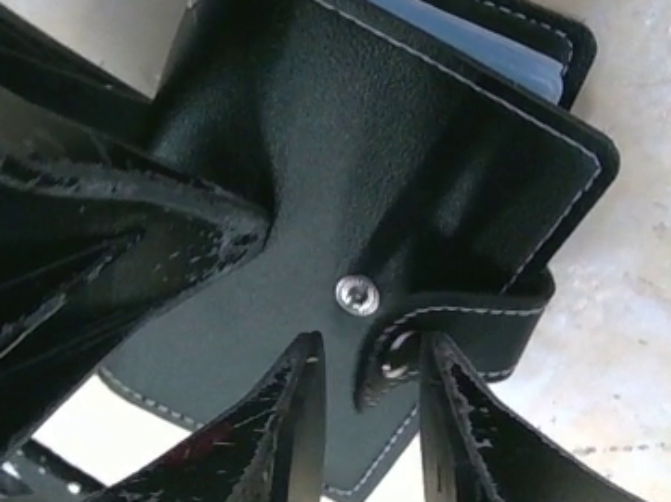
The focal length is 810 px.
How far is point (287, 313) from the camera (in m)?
0.16
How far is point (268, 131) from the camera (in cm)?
14.3
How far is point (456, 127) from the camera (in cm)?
13.4
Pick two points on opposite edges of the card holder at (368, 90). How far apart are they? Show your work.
Physical span ~ 8.0 cm
Opposite edges: (148, 137), (551, 296)
Span in the image = sqrt((551 - 148)**2 + (296 - 137)**2) = 433 px
